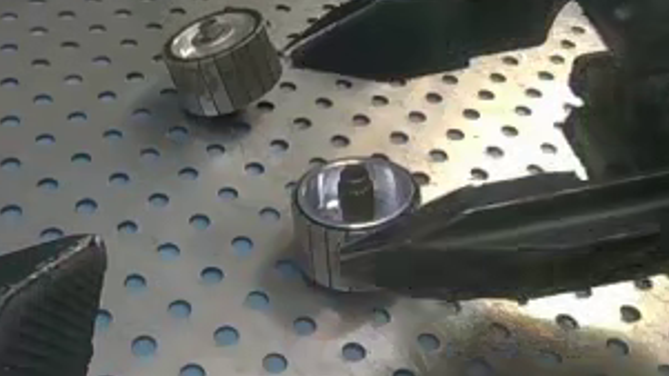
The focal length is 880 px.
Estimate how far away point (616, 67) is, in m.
0.208
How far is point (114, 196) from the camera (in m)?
0.265
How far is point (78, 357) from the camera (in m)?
0.094
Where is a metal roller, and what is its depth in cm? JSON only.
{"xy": [223, 58], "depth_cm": 28.3}
